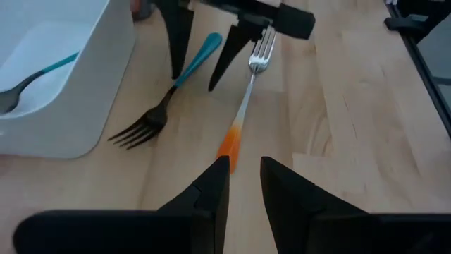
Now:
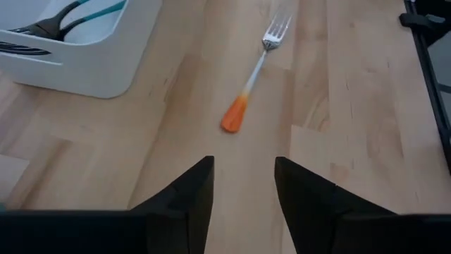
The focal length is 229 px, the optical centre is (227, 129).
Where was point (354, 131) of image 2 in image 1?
[360, 150]
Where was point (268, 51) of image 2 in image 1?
[256, 75]
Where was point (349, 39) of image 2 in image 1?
[339, 51]
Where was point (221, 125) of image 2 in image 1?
hidden
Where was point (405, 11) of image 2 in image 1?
[389, 15]
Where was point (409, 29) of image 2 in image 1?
[397, 32]
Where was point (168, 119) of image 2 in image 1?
[155, 167]
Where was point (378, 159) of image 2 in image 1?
[392, 178]
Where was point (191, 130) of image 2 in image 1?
[182, 176]
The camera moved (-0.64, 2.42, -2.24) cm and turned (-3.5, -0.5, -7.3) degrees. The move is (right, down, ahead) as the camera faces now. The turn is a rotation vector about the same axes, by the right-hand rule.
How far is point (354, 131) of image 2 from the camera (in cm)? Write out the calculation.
Match in image 1: (360, 150)
Lens distortion: small
Corrected for the turn = (360, 150) rotated by (3.5, 0.5, 7.3) degrees = (359, 153)
Shift in y = 153 − 131 = 22 px
Pixels from centre = 153 − 129 = 24 px
Depth = (focal length × move down − pixels from centre × move ahead) ÷ shift = (229 × 2.42 − 24 × (-2.24)) ÷ 22 = (554.18 − (-53.76)) ÷ 22 = 607.94 ÷ 22 = 27.6 cm
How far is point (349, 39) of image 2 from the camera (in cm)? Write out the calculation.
Match in image 1: (339, 51)
Lens distortion: small
Corrected for the turn = (339, 51) rotated by (3.5, 0.5, 7.3) degrees = (354, 50)
Shift in y = 50 − 39 = 11 px
Pixels from centre = 50 − 129 = -79 px
Depth = (focal length × move down − pixels from centre × move ahead) ÷ shift = (229 × 2.42 − (-79) × (-2.24)) ÷ 11 = (554.18 − 176.96) ÷ 11 = 377.22 ÷ 11 = 34.3 cm
